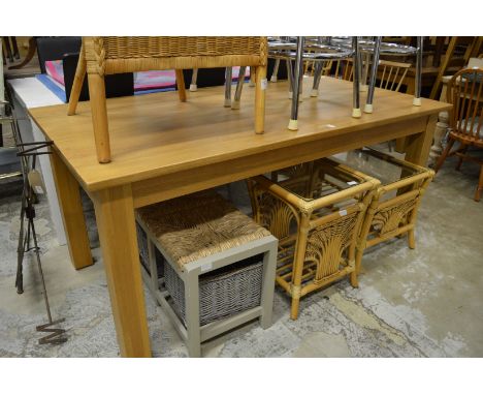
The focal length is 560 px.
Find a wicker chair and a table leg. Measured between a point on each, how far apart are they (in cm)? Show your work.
Wicker chair: at (161, 59), depth ≈ 201.0 cm
Table leg: at (122, 268), depth ≈ 215.7 cm
Gap in the image plane ≈ 78.3 cm
Depth gap = 215.7 − 201.0 = 14.7 cm
Total distance = √(gap in the image plane² + depth gap²) = √(78.3² + 14.7²) = 79.7 cm
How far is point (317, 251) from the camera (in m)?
2.673
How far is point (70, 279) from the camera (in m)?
2.971
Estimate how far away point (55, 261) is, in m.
3.113
